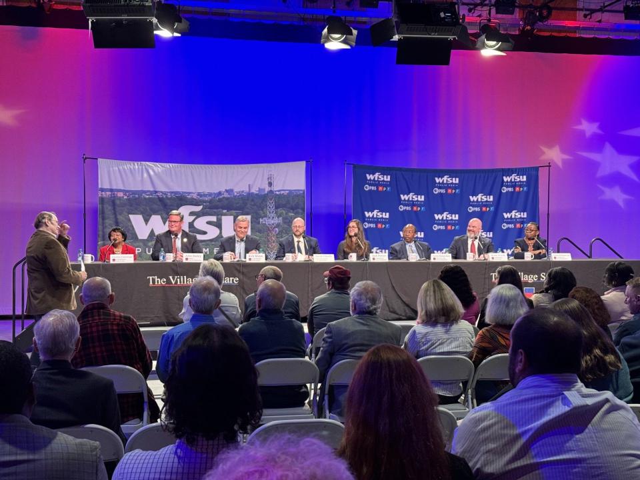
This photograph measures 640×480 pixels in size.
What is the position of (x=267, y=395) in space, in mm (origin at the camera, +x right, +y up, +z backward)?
(-274, -800, -3139)

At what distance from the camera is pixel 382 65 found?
381 inches

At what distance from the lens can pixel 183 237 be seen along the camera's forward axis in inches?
290

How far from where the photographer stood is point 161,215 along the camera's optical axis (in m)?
8.40

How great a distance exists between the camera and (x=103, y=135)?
348 inches

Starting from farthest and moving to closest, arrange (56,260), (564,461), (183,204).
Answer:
(183,204), (56,260), (564,461)

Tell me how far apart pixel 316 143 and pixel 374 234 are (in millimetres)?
1797

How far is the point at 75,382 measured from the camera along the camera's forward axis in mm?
2162

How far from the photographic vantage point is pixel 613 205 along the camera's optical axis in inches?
396

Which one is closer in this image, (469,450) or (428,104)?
(469,450)

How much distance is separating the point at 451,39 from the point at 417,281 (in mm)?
2960

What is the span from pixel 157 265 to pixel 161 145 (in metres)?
3.13

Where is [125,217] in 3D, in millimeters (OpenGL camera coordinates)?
(-2634, 312, -8242)

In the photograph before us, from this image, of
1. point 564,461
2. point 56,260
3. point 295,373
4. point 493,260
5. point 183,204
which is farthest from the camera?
point 183,204

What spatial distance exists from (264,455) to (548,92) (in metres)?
10.5

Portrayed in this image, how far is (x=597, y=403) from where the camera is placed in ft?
5.05

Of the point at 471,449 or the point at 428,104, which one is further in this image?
the point at 428,104

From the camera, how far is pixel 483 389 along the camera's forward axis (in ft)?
10.8

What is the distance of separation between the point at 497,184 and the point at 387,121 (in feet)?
6.49

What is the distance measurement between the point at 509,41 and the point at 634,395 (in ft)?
19.3

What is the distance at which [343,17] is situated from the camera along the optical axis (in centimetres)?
912

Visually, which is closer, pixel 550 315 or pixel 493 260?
pixel 550 315

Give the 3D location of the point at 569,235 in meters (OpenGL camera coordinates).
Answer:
(4.07, 0.08, -9.92)
